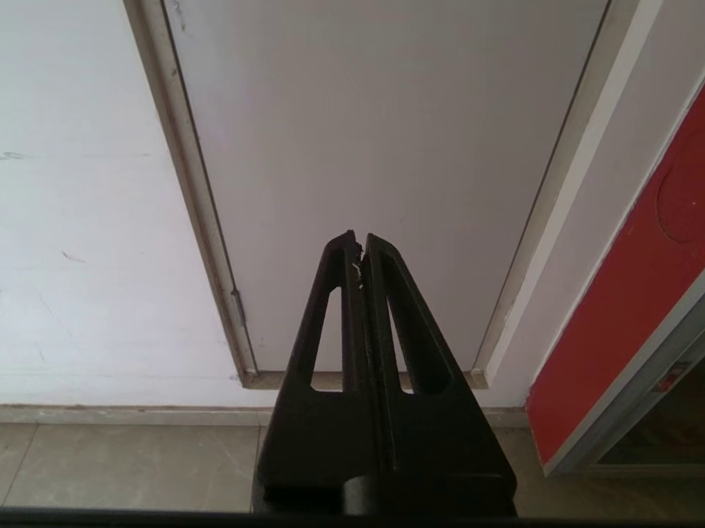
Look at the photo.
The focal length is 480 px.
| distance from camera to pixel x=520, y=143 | 27.9 in |
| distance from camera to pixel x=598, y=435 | 34.1 in |
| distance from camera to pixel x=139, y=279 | 33.5 in |
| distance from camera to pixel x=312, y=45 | 23.7 in |
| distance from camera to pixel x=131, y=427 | 46.4 in |
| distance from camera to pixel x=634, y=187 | 28.3 in |
